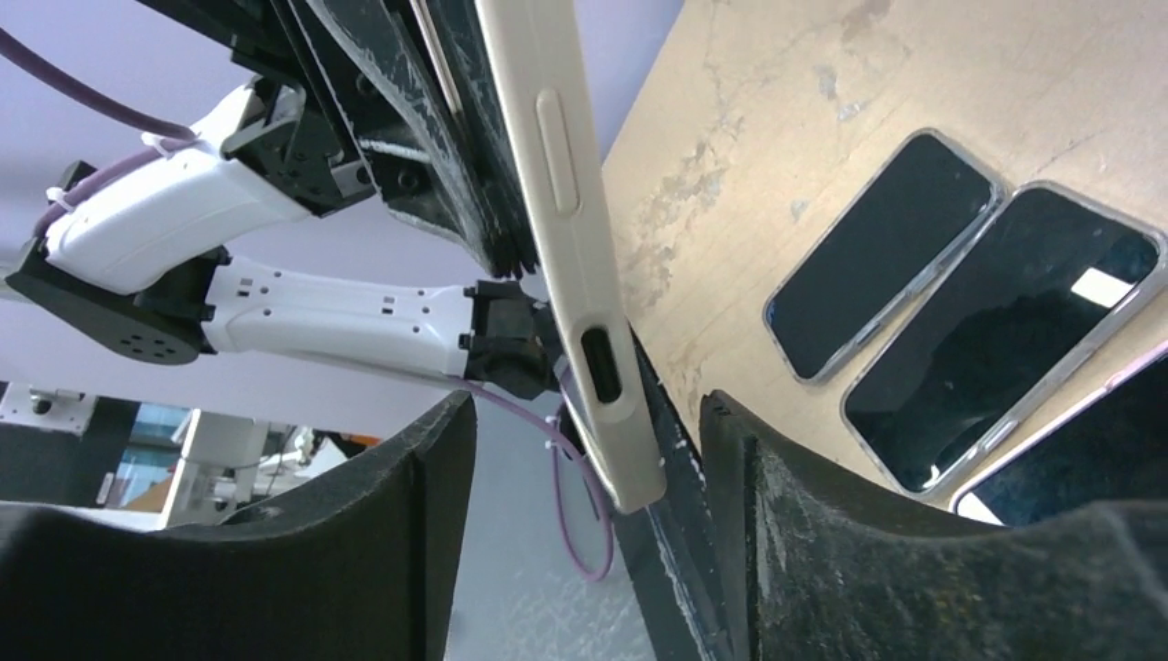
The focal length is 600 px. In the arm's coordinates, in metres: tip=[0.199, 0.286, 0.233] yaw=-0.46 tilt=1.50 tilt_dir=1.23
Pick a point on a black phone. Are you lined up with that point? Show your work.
Black phone: pixel (1092, 462)
Where the gripper would land if lowered straight down: (1039, 509)
Offset right in the image ≈ 0.024 m
Offset up in the image ≈ 0.013 m
Image right, in the arm's axes = (cos(yaw), sin(yaw)) = (cos(-0.46), sin(-0.46)) = (0.896, -0.444)
Image up, in the arm's axes = (-sin(yaw), cos(yaw)) = (0.444, 0.896)
Move = offset right * image right + offset up * image up = 0.024 * (0.896, -0.444) + 0.013 * (0.444, 0.896) = (0.027, 0.001) m
New position = tip + move = (0.199, 0.286) + (0.027, 0.001) = (0.226, 0.287) m
Distance to move = sqrt(0.027^2 + 0.001^2) = 0.027 m
Lined up (within 0.02 m)? 0.027 >= 0.02, so no
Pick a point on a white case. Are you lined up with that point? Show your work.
White case: pixel (529, 26)
Where the gripper would land if lowered straight down: (1039, 509)
Offset right in the image ≈ 0.077 m, after correcting for the viewing angle (in raw pixels, the point is left of the landing spot)
Offset up in the image ≈ 0.006 m
Image right, in the arm's axes = (cos(yaw), sin(yaw)) = (cos(-0.46), sin(-0.46)) = (0.896, -0.444)
Image up, in the arm's axes = (-sin(yaw), cos(yaw)) = (0.444, 0.896)
Move = offset right * image right + offset up * image up = 0.077 * (0.896, -0.444) + 0.006 * (0.444, 0.896) = (0.072, -0.029) m
New position = tip + move = (0.199, 0.286) + (0.072, -0.029) = (0.271, 0.257) m
Distance to move = sqrt(0.072^2 + (-0.029)^2) = 0.078 m
Lined up (within 0.02 m)? 0.078 >= 0.02, so no
